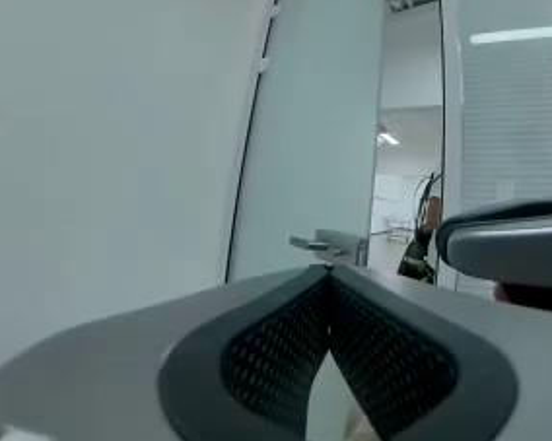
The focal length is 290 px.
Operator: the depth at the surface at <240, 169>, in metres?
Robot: It's roughly 1.302 m from the lens.
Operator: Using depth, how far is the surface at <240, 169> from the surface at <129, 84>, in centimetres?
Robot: Approximately 57.4 cm.
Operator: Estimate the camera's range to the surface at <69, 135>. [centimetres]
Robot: Estimated at 88.2 cm.
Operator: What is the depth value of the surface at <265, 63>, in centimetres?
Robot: Approximately 123.9 cm.
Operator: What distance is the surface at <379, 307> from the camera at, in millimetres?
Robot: I'd estimate 84 mm.
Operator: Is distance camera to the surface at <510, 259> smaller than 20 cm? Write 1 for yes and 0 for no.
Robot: 1
